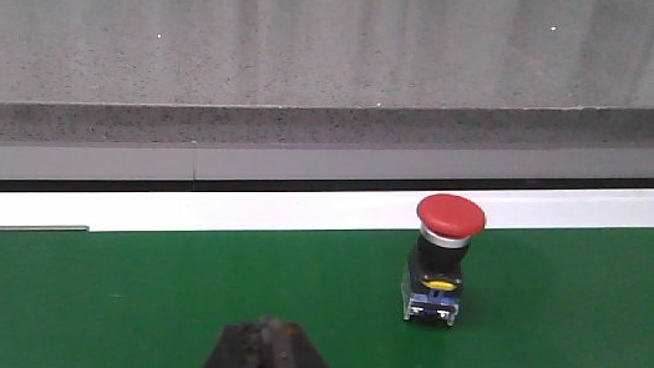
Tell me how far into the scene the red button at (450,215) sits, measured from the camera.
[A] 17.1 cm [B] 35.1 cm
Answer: [B] 35.1 cm
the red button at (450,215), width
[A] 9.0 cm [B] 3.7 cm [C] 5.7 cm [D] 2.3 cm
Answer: [B] 3.7 cm
